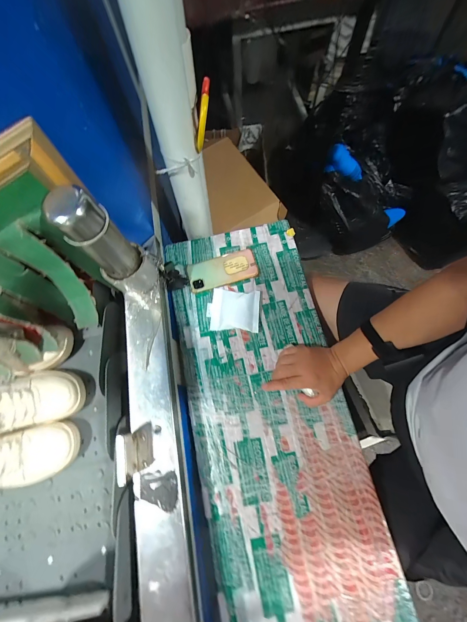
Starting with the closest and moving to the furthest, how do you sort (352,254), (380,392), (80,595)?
1. (80,595)
2. (380,392)
3. (352,254)

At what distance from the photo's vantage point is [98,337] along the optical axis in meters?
0.543

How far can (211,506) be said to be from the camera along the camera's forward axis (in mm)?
485

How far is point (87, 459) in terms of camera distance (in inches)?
19.42

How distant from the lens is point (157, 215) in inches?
25.29

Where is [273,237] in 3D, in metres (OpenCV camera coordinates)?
(0.099, -0.183, 0.651)

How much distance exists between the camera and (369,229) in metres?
1.235

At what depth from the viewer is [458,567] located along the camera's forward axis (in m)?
0.418

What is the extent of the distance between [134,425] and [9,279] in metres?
0.312

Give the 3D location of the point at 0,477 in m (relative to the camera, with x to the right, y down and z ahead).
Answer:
(-0.381, 0.273, 0.425)

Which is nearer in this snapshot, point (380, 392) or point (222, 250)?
point (222, 250)

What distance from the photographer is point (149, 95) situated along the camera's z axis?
381 mm

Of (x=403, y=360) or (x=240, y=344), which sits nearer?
(x=403, y=360)

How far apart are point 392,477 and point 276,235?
595 millimetres

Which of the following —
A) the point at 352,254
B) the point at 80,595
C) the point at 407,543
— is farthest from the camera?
the point at 352,254

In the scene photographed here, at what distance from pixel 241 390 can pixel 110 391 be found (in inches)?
10.17

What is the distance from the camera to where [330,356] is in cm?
50.8

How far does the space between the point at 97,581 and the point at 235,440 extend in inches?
12.49

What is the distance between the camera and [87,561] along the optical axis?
45.3cm

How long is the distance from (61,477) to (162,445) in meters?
0.217

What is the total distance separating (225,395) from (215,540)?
9.80 inches

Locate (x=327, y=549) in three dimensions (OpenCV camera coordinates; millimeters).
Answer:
(164, 418, 456)

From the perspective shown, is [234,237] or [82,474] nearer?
[82,474]
